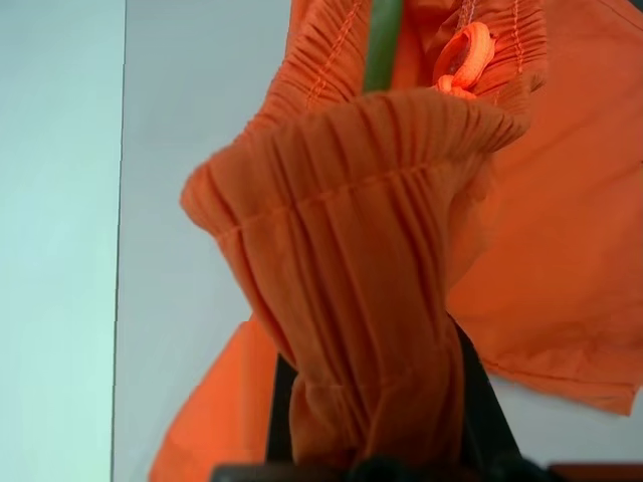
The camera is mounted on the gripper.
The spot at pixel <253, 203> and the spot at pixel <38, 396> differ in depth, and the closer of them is the spot at pixel <253, 203>.
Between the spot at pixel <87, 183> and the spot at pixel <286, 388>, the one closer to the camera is the spot at pixel <286, 388>.
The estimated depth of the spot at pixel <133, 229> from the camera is 28 cm.
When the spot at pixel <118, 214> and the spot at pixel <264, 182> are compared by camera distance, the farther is the spot at pixel <118, 214>.
